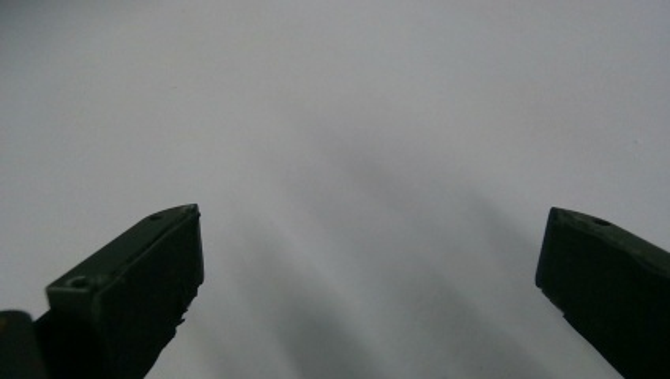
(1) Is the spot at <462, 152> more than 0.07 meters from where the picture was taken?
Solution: yes
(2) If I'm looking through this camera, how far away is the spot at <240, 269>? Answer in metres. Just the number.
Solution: 0.131
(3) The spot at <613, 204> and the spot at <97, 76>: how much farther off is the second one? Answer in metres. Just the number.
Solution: 0.067
